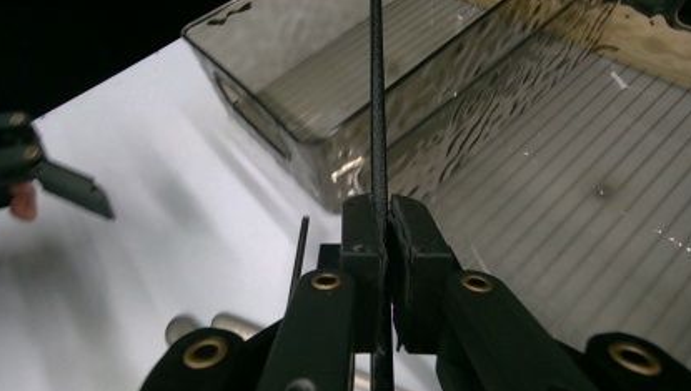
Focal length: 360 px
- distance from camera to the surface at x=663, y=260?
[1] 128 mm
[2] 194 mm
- 2
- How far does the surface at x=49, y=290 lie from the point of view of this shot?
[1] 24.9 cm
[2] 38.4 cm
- 1
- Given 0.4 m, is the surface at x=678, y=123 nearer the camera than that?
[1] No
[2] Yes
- 2
